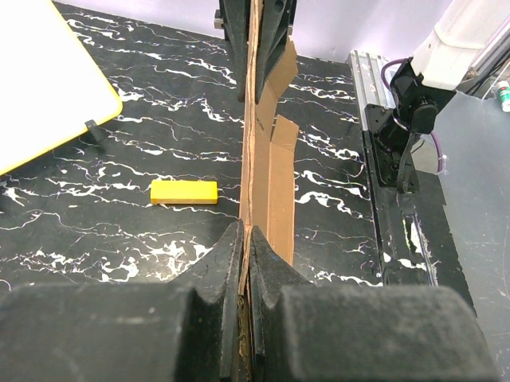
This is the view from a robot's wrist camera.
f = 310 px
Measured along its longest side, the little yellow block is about 8.7 centimetres.
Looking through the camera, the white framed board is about 41.9 centimetres away.
